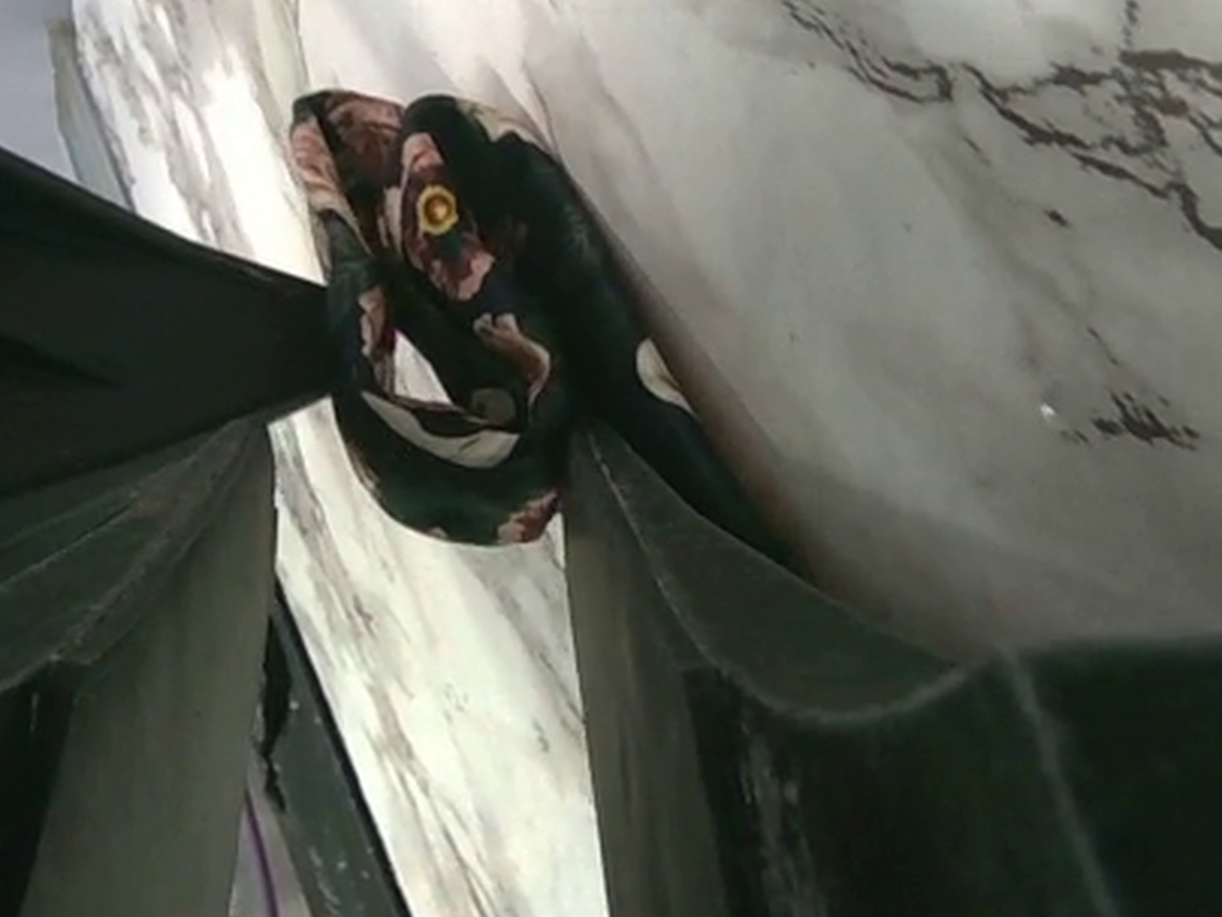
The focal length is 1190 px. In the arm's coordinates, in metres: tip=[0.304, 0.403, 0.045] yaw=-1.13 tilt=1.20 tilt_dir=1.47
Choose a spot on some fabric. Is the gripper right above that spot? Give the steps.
Fabric: pixel (460, 239)
Going straight down, the gripper lands at: (415, 440)
Offset right in the image ~ -0.004 m
Offset up in the image ~ 0.024 m
Image right, in the arm's axes = (cos(yaw), sin(yaw)) = (cos(-1.13), sin(-1.13)) = (0.427, -0.904)
Image up, in the arm's axes = (-sin(yaw), cos(yaw)) = (0.904, 0.427)
Move = offset right * image right + offset up * image up = -0.004 * (0.427, -0.904) + 0.024 * (0.904, 0.427) = (0.020, 0.014) m
Target = tip + move = (0.304, 0.403) + (0.020, 0.014) = (0.324, 0.417) m
Distance to move = sqrt(0.020**2 + 0.014**2) = 0.024 m
Lined up (within 0.02 m)? 0.024 >= 0.02, so no
